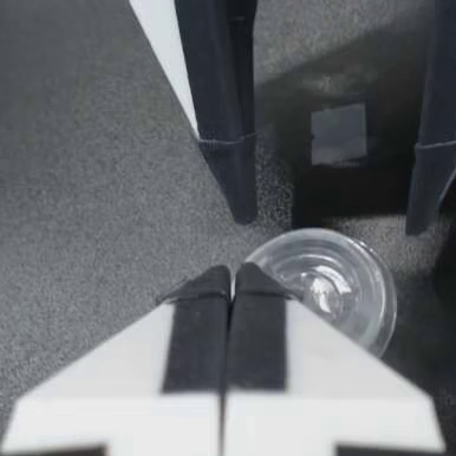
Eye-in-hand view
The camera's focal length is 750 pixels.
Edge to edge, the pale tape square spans 19 mm.
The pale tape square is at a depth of 255 mm.
